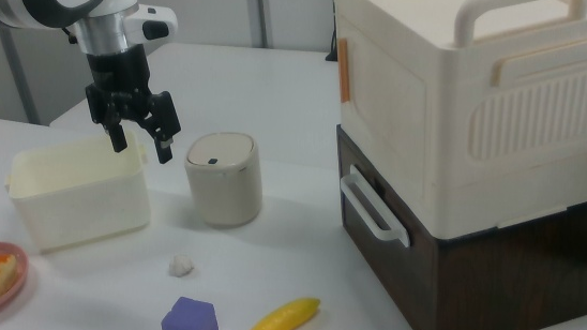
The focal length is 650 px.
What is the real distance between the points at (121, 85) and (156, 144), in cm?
9.5
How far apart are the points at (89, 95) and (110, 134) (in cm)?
6.2
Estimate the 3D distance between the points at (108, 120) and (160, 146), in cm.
8.8
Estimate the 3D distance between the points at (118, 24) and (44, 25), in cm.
10.5
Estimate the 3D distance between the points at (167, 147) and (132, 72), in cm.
11.4
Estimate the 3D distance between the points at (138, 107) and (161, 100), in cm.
4.1
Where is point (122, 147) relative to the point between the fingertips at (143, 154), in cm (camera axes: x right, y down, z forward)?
-3.4, -1.2, 2.4
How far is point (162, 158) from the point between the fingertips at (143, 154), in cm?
5.2
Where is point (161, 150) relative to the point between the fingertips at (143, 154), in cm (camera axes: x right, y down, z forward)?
3.2, -0.3, -4.4
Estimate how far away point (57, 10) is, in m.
0.711
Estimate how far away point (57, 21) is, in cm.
72.3
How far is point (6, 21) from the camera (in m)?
0.745
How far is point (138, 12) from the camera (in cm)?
81.7
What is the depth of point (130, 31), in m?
0.810
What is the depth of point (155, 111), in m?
0.854
